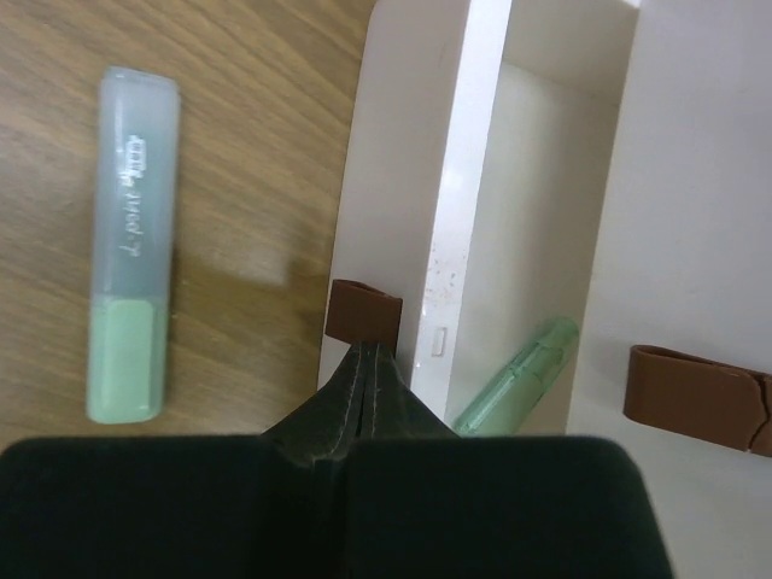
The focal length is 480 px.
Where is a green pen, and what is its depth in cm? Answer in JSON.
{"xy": [515, 374], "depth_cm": 22.6}
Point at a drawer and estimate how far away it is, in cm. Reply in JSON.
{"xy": [465, 181], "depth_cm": 13.2}
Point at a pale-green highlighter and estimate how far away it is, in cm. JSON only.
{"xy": [129, 308], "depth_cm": 15.5}
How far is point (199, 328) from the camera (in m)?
0.182
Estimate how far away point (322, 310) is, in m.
0.204
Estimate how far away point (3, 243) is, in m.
0.150
